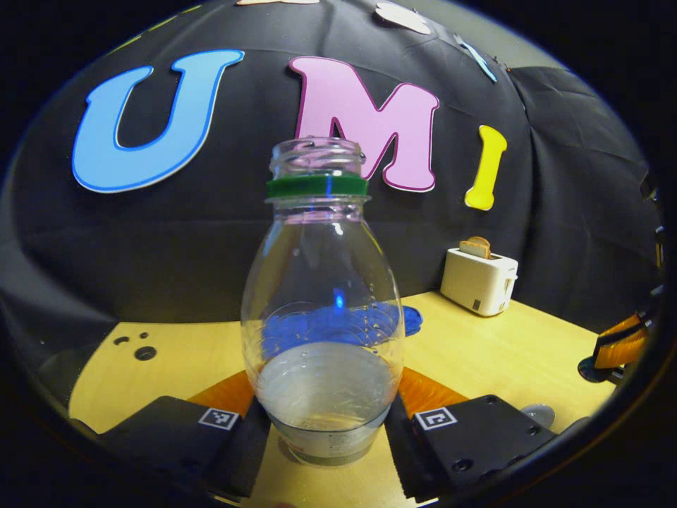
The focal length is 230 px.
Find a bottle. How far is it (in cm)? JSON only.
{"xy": [323, 330], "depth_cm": 7.4}
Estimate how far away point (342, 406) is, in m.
0.07
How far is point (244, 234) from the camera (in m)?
0.39
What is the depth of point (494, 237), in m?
0.54
